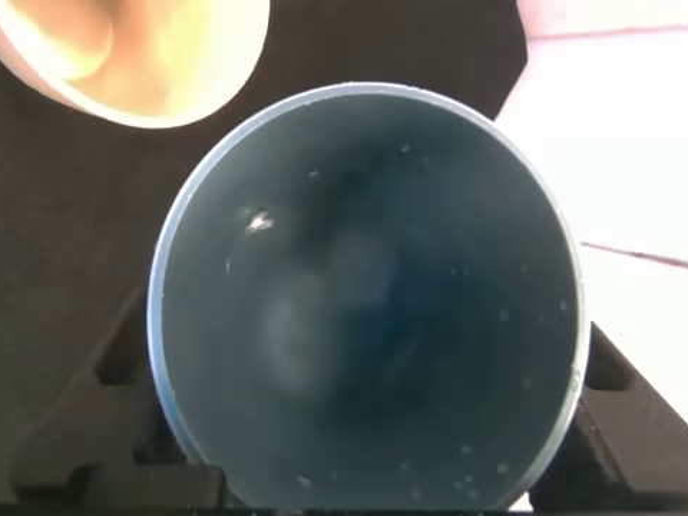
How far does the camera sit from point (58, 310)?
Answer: 8.6 in.
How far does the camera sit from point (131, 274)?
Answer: 9.5 in.
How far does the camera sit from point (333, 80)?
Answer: 12.0 in.
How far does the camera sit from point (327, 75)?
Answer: 11.8 in.
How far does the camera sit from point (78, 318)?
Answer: 8.9 in.
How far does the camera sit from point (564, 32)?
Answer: 17.7 in.
